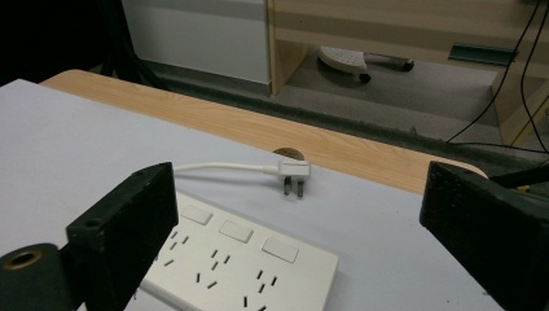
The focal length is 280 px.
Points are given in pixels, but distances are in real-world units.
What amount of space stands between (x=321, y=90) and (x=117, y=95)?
4.437ft

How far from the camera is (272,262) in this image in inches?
9.31

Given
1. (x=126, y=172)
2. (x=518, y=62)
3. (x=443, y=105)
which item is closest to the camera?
(x=126, y=172)

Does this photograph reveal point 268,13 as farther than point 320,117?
No

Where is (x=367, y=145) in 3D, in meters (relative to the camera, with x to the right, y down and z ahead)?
(0.135, -0.014, 0.409)

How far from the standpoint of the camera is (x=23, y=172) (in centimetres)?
35.6

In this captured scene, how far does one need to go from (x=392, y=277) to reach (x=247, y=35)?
1.424 meters

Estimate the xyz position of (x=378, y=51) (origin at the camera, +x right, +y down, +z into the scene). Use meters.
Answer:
(0.484, -0.481, 1.297)

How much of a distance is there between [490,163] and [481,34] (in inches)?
21.71

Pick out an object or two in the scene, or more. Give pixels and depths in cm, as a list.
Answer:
- strip [240,266]: 23.5 cm

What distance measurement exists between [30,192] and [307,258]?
33.4 cm

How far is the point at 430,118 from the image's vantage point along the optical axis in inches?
58.40

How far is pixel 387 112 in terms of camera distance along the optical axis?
1.530 metres

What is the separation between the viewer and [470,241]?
3.01 inches

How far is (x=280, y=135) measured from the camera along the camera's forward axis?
16.98 inches

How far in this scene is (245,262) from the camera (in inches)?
9.30

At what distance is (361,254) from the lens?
0.266m

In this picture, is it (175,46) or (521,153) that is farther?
(175,46)
